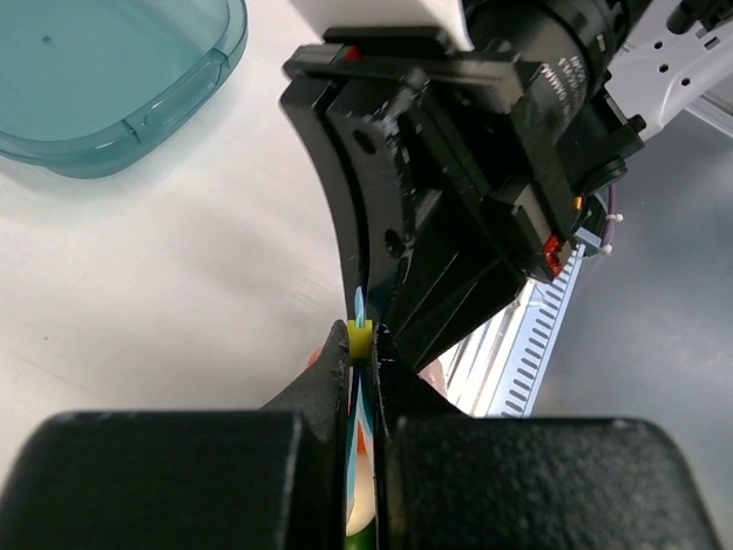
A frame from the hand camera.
The spot at (334,226) is at a depth of 16.3 centimetres.
The spot at (101,150) appears at a camera distance of 35.5 centimetres.
Measured from the camera, the spot at (267,330) is 39.0 centimetres away.
The distance from the camera to the spot at (423,494) is 3.3 centimetres.
In camera coordinates, the spot at (703,392) has a depth of 46.2 centimetres.
Of the spot at (332,59) and the spot at (202,119), the camera is closer to the spot at (332,59).
The segment joining the spot at (423,494) and the spot at (267,330) has a length of 36.9 centimetres.
The distance from the spot at (202,119) to the spot at (101,150) is 11.3 centimetres.
